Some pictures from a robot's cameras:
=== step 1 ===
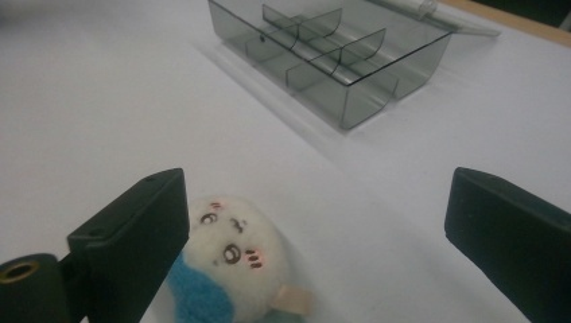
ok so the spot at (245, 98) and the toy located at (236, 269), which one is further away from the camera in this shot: spot at (245, 98)
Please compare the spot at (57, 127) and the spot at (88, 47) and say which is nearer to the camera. spot at (57, 127)
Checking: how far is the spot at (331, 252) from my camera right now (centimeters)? 15.7
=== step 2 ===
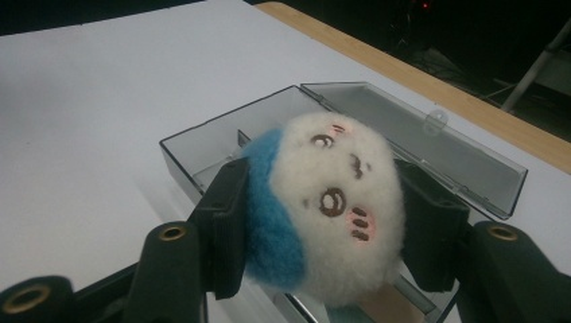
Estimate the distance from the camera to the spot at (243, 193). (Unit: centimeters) 7.1
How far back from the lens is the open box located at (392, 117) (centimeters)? 31.0
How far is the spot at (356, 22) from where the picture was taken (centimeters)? 161.3
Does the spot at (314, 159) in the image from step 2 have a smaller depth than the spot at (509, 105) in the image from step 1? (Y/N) Y
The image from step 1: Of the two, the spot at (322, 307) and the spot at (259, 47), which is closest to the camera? spot at (322, 307)
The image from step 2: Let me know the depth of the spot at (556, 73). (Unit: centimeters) 125.8
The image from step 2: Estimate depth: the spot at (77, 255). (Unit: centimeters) 17.9
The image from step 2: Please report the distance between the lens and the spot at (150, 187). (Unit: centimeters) 22.0
